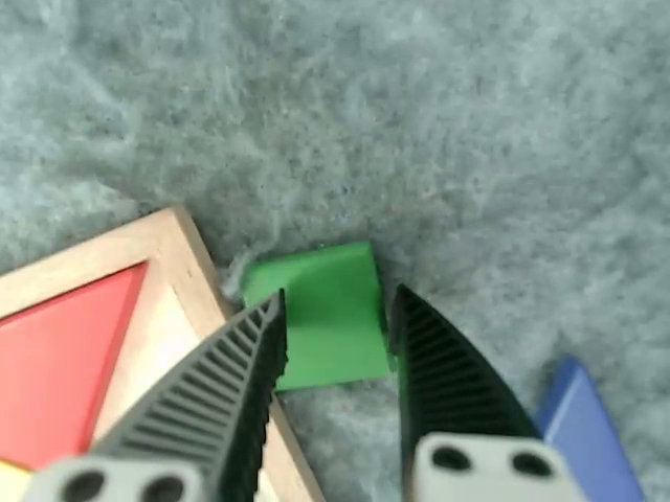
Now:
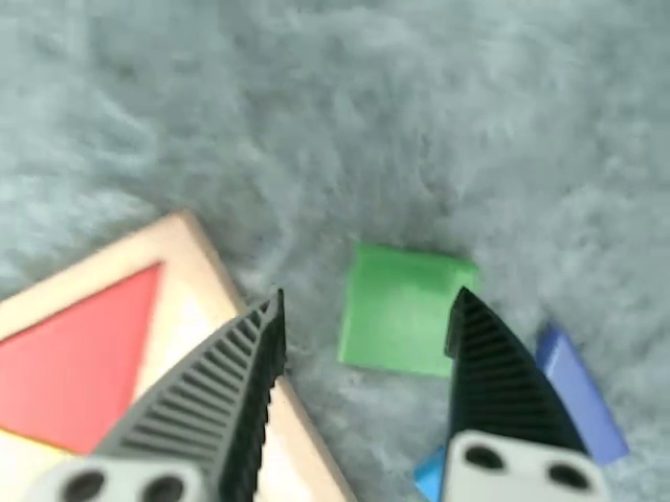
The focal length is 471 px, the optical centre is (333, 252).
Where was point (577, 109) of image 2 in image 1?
[613, 120]
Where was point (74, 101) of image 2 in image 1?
[50, 78]
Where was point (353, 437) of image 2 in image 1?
[340, 467]
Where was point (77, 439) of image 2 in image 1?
[35, 455]
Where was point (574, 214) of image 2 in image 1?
[601, 237]
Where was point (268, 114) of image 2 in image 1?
[268, 105]
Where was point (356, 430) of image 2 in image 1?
[344, 459]
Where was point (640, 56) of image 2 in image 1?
out of view
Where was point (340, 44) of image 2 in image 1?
[354, 31]
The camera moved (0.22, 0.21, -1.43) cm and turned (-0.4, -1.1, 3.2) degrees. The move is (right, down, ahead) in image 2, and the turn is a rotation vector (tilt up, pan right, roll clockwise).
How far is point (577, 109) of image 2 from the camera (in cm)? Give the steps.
In image 1: (613, 120)
Lens distortion: small
With the camera's turn undone = (613, 120) rotated by (0.4, 1.1, -3.2) degrees = (618, 99)
Disparity in x = 618 - 577 = 41 px
Pixels from centre = 618 - 333 = 285 px
Depth = (focal length × move right - pixels from centre × move ahead) / disparity = (471 × 0.22 - 285 × (-1.43)) / 41 = (103.62 - (-407.55)) / 41 = 511.17 / 41 = 12.5 cm
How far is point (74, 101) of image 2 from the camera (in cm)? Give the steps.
In image 1: (50, 78)
Lens distortion: small
With the camera's turn undone = (50, 78) rotated by (0.4, 1.1, -3.2) degrees = (52, 92)
Disparity in x = 52 - 74 = -22 px
Pixels from centre = 52 - 333 = -281 px
Depth = (focal length × move right - pixels from centre × move ahead) / disparity = (471 × 0.22 - (-281) × (-1.43)) / (-22) = (103.62 - 401.83) / (-22) = -298.21 / (-22) = 13.6 cm
